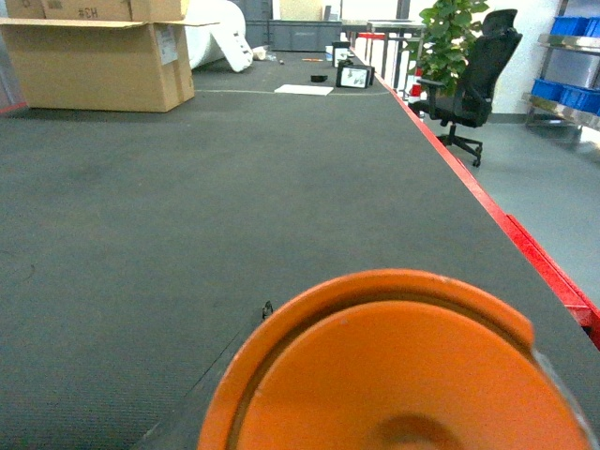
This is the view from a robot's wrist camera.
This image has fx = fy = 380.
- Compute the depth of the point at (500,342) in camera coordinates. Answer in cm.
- The camera is 7.5cm from the point at (500,342).
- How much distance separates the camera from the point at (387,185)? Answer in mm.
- It's roughly 727mm from the lens.
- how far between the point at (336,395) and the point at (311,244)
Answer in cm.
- 45.9cm or so.
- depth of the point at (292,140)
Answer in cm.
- Around 95.6cm.
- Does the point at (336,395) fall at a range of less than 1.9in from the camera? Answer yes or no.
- no
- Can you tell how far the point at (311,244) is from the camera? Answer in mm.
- That's 535mm.
